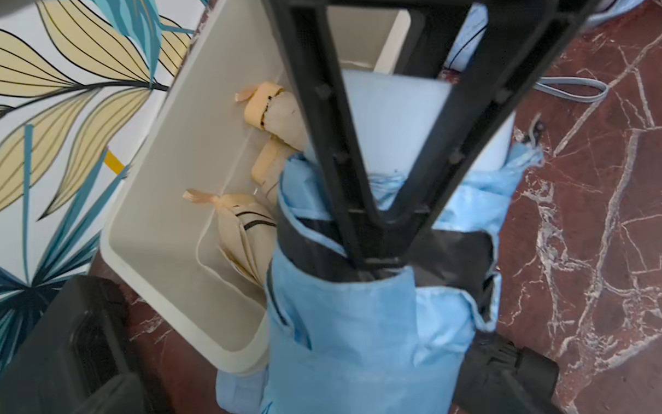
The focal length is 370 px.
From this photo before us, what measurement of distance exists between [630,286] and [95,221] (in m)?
0.681

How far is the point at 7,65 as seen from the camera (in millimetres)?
449

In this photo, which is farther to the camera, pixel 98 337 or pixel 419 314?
pixel 98 337

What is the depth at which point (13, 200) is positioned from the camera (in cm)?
49.0

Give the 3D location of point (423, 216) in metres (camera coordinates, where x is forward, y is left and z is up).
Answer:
(0.089, -0.022, -0.002)

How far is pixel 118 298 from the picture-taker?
494 mm

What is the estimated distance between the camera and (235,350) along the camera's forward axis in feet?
0.809

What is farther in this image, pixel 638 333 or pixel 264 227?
pixel 264 227

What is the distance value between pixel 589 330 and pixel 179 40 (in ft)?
2.261

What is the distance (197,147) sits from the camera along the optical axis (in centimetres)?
37.9

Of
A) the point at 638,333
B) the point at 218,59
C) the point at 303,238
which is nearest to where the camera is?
the point at 303,238

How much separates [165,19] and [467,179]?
678 mm

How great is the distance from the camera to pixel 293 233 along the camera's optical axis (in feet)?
0.316

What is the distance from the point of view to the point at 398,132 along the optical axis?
85 millimetres

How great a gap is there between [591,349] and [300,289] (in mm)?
284

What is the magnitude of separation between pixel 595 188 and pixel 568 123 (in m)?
0.059

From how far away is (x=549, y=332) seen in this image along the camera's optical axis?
0.978 ft

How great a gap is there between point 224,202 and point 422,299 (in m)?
0.341

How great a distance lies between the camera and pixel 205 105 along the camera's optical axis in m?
0.370

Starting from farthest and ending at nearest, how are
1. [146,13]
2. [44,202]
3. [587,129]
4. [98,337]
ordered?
[146,13] → [44,202] → [98,337] → [587,129]

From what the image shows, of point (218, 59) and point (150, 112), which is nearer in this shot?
point (218, 59)

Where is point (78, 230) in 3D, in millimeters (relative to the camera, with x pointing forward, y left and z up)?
(571, 404, -35)

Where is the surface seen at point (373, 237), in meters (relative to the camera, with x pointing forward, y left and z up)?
(0.091, -0.010, -0.007)
